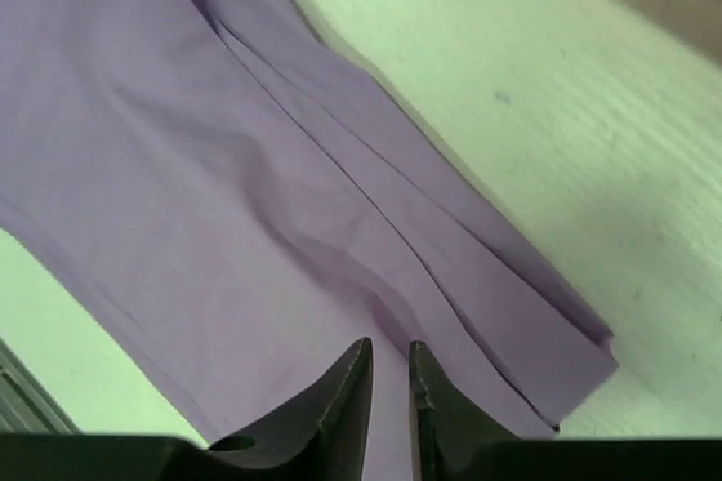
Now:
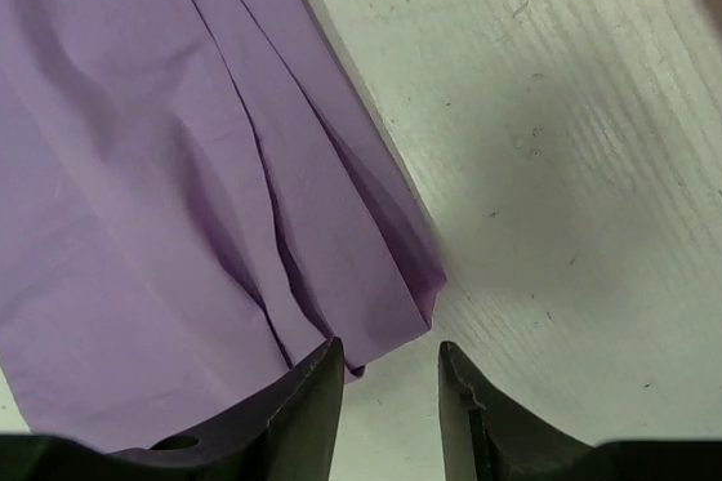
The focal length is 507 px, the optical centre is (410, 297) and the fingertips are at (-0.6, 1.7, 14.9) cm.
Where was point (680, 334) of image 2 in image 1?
out of view
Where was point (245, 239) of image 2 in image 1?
[427, 336]
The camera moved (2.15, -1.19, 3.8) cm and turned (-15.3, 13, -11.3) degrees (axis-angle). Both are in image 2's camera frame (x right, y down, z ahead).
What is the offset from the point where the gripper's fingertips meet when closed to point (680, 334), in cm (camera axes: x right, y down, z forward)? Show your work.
Match in image 1: out of view, so can't triangulate
Depth by eye: about 16.9 cm
Right of the camera = (x - centre x) * depth / focal length = (680 - 410) * 16.9 / 507 = 9.0 cm
Down from the camera = (y - centre y) * depth / focal length = (334 - 297) * 16.9 / 507 = 1.2 cm
Offset = (right, down, depth) - fingertips = (9.0, 1.2, 16.9) - (-0.6, 1.7, 14.9) = (9.6, -0.5, 2.0) cm
Between the fingers? no
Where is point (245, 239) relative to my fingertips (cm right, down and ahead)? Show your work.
Match in image 1: (427, 336)
Lens distortion: small
Without the rotation = (427, 336) rotated by (15.3, -13, 11.3) degrees = (316, 190)
Parallax in x = 316 - 245 = 71 px
Pixels from centre = 316 - 410 = -94 px
Depth = (focal length * move right - pixels from centre * move ahead) / parallax = (507 * 2.15 - (-94) * 3.8) / 71 = (1090.05 - (-357.2)) / 71 = 1447.25 / 71 = 20.4 cm
Right of the camera = (x - centre x) * depth / focal length = (245 - 410) * 20.4 / 507 = -6.6 cm
Down from the camera = (y - centre y) * depth / focal length = (239 - 297) * 20.4 / 507 = -2.3 cm
Offset = (right, down, depth) - fingertips = (-6.6, -2.3, 20.4) - (-0.6, 1.7, 14.9) = (-6.0, -4.0, 5.5) cm
Between the fingers? no
